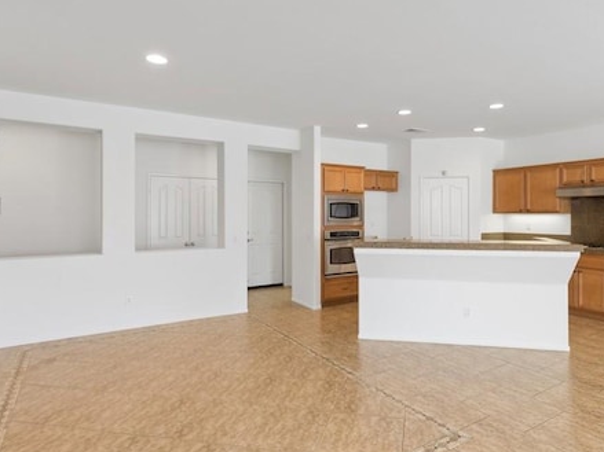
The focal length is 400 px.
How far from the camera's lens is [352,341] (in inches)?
175

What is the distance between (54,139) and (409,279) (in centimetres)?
521

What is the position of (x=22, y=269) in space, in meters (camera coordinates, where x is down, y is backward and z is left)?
(0.46, -4.64, 2.94)

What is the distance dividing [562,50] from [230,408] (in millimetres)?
3688

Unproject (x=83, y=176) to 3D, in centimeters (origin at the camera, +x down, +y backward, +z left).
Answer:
(-73, -614, 311)

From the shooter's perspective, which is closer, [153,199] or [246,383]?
[246,383]

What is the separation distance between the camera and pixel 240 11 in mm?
2491

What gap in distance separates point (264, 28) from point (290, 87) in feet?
4.28

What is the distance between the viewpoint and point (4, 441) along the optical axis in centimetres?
277

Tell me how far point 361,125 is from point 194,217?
3160mm

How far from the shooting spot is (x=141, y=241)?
6450 millimetres

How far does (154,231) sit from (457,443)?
212 inches

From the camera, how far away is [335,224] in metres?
6.22

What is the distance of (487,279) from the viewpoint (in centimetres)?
402

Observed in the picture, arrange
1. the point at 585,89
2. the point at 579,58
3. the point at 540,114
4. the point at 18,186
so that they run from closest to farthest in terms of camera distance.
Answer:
the point at 579,58
the point at 585,89
the point at 540,114
the point at 18,186

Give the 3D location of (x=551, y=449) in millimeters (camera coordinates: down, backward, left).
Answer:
(1335, -2265, -1489)

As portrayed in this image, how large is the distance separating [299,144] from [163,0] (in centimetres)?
378

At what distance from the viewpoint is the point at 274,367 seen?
12.4ft

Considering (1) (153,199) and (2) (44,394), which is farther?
(1) (153,199)

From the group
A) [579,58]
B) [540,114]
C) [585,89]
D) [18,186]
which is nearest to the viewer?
[579,58]

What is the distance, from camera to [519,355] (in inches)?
149

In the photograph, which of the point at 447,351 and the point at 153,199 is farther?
the point at 153,199

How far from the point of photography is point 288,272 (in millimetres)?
7895
